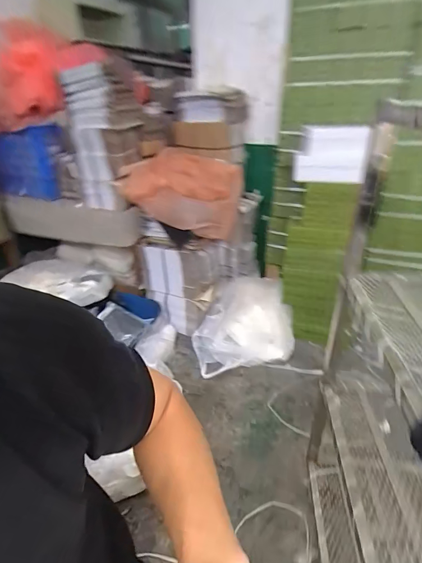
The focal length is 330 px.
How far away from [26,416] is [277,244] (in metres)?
1.994

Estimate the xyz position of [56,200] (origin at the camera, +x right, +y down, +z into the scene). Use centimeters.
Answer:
(-97.7, -50.9, 210.1)

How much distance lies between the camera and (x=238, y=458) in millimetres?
1327

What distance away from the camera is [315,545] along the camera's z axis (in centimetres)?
100.7

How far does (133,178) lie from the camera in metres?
1.797

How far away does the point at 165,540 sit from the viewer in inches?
42.20

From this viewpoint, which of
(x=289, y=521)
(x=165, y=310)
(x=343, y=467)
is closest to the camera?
(x=343, y=467)

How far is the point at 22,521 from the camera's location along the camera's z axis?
0.651 ft

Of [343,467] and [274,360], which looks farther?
[274,360]

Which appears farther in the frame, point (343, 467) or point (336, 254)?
point (336, 254)

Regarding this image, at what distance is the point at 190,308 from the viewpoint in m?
1.912

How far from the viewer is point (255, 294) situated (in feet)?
6.410

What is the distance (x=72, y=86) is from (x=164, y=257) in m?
1.069

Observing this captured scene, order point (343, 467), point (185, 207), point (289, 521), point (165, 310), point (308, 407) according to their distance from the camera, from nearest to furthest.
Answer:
point (343, 467)
point (289, 521)
point (308, 407)
point (185, 207)
point (165, 310)

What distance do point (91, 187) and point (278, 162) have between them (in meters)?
1.091

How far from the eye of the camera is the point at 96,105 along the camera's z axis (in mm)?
1769

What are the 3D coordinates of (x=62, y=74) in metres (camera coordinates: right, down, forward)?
(-0.826, -1.150, 1.849)

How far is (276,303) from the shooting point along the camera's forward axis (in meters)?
1.910

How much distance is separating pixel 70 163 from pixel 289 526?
2044mm

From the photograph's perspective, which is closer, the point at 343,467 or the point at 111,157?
the point at 343,467

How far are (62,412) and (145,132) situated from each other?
185.1 centimetres

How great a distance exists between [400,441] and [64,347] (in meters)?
1.484

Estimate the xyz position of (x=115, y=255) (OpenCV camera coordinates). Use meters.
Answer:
(-0.645, -0.173, 2.254)
